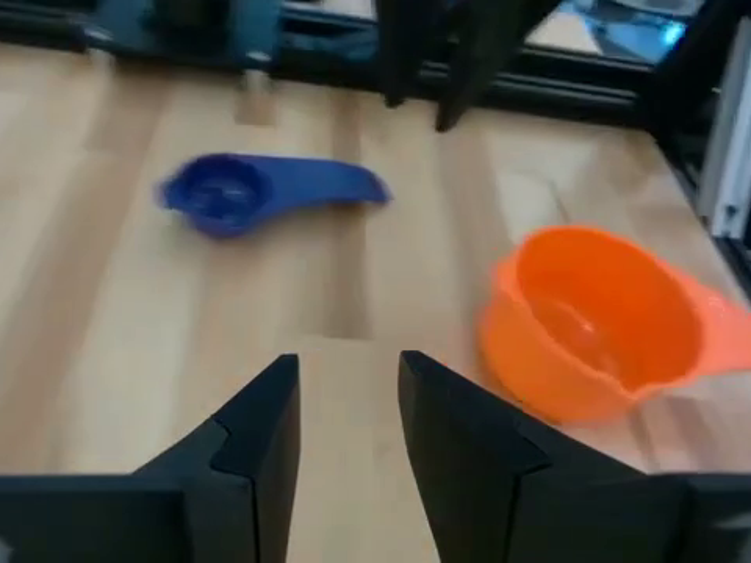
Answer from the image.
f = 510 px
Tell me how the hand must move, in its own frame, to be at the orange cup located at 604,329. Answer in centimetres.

Move the gripper 14.2 cm to the right, 5.2 cm down and 13.6 cm forward.

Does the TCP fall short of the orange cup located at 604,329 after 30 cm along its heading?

no

